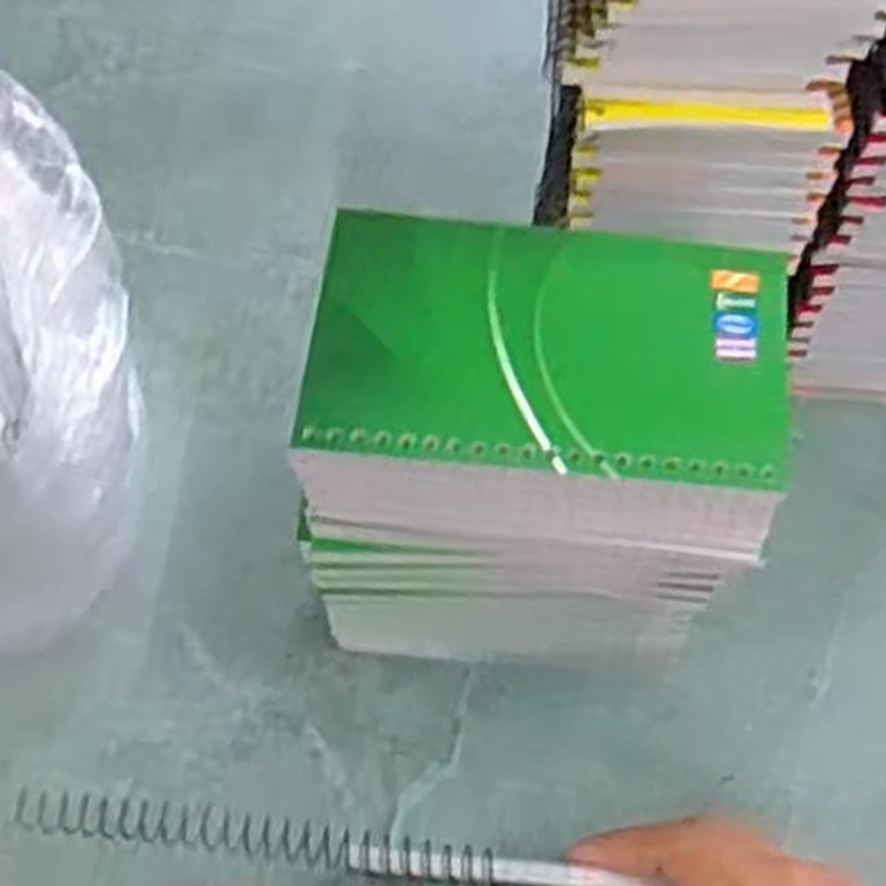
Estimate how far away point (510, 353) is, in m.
0.356
